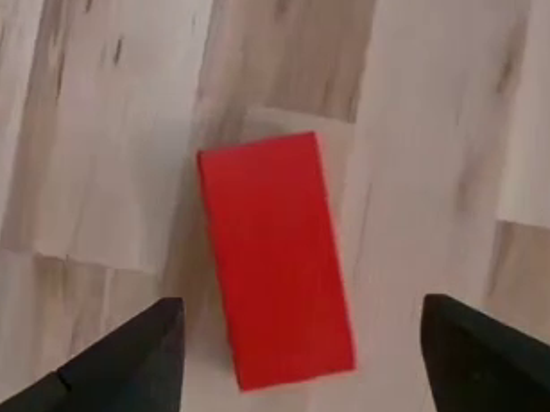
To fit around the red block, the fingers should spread 29 mm.
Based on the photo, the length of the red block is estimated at 59 mm.
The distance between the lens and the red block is 141 mm.
